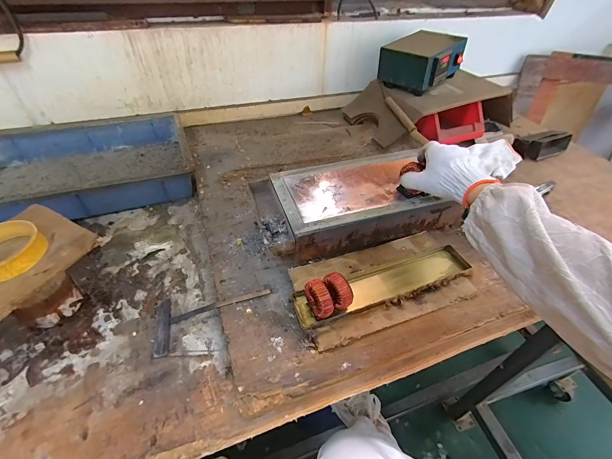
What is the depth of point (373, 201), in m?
0.541
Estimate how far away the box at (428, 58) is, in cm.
85.9
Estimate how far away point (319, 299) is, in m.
0.426
